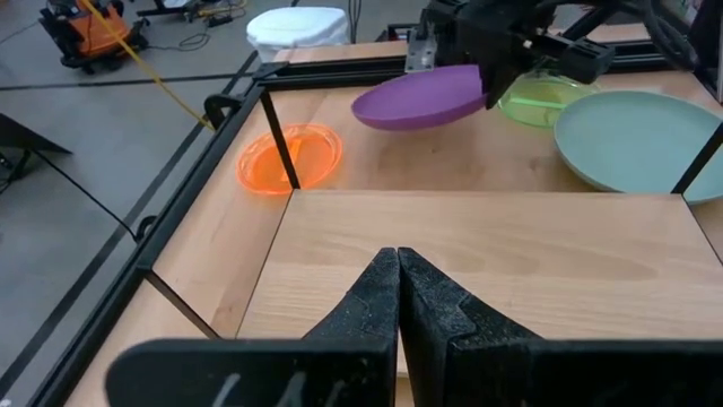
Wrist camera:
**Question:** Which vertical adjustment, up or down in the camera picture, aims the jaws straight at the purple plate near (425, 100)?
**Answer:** Up

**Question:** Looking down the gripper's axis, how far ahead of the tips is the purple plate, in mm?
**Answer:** Roughly 399 mm

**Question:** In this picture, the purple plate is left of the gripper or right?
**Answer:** Right

